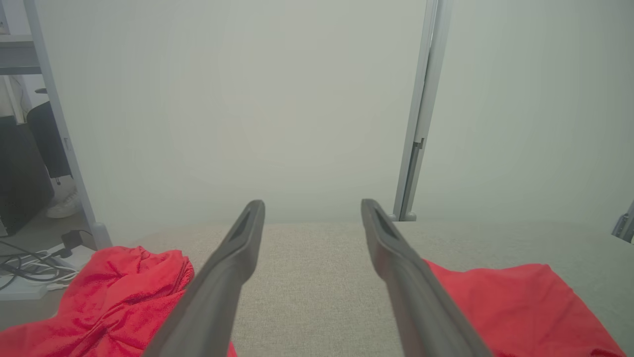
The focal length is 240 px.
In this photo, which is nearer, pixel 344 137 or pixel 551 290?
pixel 551 290

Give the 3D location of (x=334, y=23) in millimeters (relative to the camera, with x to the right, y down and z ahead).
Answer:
(44, -428, 616)

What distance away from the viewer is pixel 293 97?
2.216ft

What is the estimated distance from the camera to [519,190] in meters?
0.85

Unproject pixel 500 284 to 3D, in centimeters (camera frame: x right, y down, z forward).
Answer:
(21.8, 11.3, 28.2)

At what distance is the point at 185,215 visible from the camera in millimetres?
771

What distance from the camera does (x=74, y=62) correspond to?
0.57m

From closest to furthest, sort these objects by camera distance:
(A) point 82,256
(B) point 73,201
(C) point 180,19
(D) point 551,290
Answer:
(D) point 551,290
(C) point 180,19
(A) point 82,256
(B) point 73,201

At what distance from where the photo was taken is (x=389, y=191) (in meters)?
0.82

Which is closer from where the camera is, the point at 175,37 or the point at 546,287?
the point at 546,287

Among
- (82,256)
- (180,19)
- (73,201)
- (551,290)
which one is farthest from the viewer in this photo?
(73,201)

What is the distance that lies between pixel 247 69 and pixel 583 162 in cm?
116.8

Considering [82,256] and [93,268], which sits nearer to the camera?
[93,268]

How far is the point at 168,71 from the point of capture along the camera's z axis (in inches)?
24.14

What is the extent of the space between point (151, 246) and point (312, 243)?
30.6 centimetres

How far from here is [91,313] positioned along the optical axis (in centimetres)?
28.4

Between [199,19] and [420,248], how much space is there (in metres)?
0.72

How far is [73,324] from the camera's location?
25.4 centimetres

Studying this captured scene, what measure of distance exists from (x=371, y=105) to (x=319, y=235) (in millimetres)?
433

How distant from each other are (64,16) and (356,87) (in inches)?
29.42

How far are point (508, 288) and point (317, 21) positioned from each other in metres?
0.68

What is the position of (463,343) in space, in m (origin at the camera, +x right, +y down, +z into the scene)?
(0.033, 0.034, 0.053)

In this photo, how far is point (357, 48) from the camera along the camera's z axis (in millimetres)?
645
